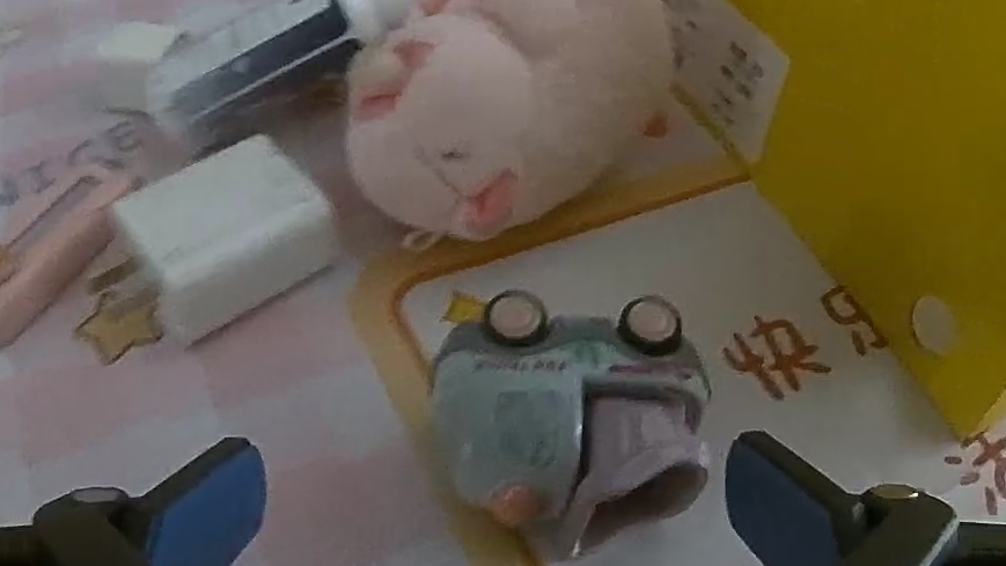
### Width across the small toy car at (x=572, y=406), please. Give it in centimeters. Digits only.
6

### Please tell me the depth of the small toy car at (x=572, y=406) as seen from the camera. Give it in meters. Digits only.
0.17

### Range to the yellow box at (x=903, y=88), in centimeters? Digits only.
22

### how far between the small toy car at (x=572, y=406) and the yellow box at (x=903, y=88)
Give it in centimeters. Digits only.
13

